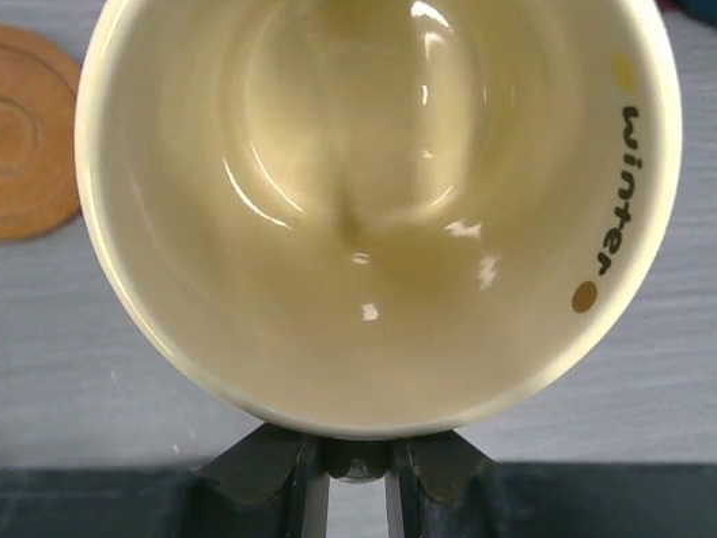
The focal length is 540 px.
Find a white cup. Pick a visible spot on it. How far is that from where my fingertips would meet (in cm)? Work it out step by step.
Where the fingertips would meet: at (357, 384), depth ≈ 14.9 cm
White cup: at (376, 208), depth ≈ 14.7 cm
Forward = object depth - fingertip depth = 14.7 - 14.9 = -0.2 cm
Right of the fingertips ≈ 0.5 cm
Down from the fingertips ≈ -4.8 cm
Distance = √(forward² + right² + down²) = √((-0.2)² + 0.5² + (-4.8)²) = 4.8 cm
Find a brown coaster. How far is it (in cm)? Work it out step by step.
Pixel: (8, 83)
Edges: (8, 27), (8, 239)
Size in the image = 239 - 27 = 212 px
Actual size ≈ 10.7 cm
Depth = focal length · actual size / size in the image = 540 · 10.7 / 212 = 27.3 cm
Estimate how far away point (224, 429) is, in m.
0.294
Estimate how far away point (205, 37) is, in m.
0.098
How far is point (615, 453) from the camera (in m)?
0.333
